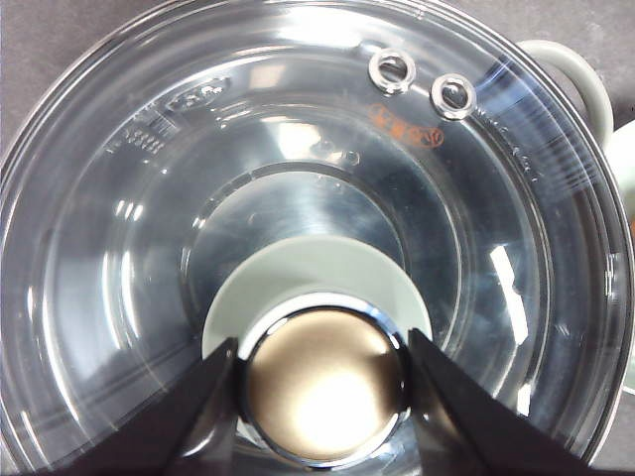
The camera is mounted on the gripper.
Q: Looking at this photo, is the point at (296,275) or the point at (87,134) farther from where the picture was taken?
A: point at (87,134)
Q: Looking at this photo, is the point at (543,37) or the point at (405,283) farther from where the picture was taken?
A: point at (543,37)
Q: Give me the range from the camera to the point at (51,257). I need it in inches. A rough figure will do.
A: 7
